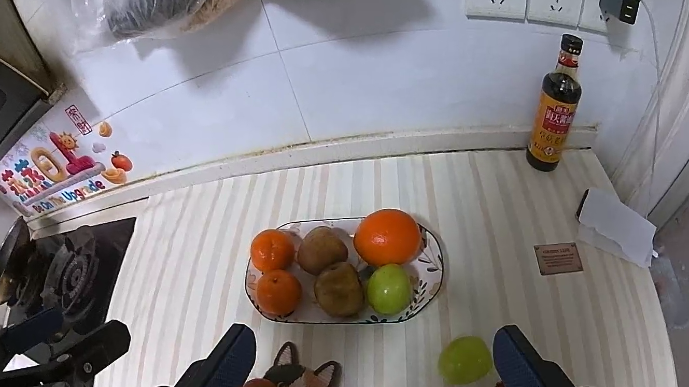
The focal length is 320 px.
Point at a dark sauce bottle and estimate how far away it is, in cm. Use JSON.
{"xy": [561, 87], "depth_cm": 36.5}
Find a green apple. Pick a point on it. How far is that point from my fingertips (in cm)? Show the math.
Where the fingertips would meet: pixel (376, 328), depth ≈ 12.9 cm
Green apple: pixel (388, 288), depth ≈ 36.6 cm
Forward = object depth - fingertip depth = 36.6 - 12.9 = 23.7 cm
Right of the fingertips ≈ 1.5 cm
Down from the fingertips ≈ 2.0 cm
Total distance = √(forward² + right² + down²) = √(23.7² + 1.5² + 2.0²) = 23.8 cm
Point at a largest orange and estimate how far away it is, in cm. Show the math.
Location: (388, 237)
Edges: (354, 239), (420, 234)
Apparent span = √((420 - 354)² + (239 - 234)²) = 66 px
Physical span ≈ 8.2 cm
Distance = focal length × physical span / apparent span = 320 × 8.2 / 66 = 39.8 cm
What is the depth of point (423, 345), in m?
0.381
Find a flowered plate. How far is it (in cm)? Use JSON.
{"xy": [425, 272], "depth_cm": 41.7}
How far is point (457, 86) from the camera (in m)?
0.446
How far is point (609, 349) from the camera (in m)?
0.331
